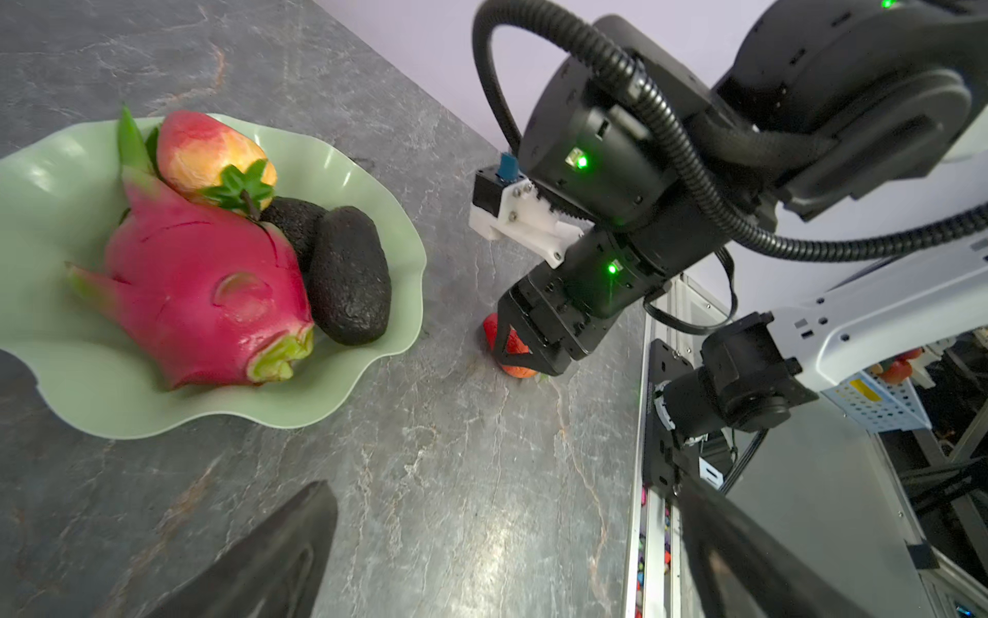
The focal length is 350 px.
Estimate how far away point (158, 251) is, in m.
0.166
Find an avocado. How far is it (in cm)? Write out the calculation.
Position in the image: (348, 279)
Edge pixels: (334, 209), (359, 344)
Size in the image = sqrt((359 - 334)^2 + (344 - 209)^2) = 137 px
Real size ≈ 8.9 cm
Distance = focal length * real size / size in the image = 350 * 8.9 / 137 = 22.7 cm
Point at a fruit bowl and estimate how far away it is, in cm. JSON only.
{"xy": [101, 382], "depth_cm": 16.0}
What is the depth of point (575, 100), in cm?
13.9
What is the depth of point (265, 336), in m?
0.183
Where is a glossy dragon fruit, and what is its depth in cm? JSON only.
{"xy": [200, 288], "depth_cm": 16.7}
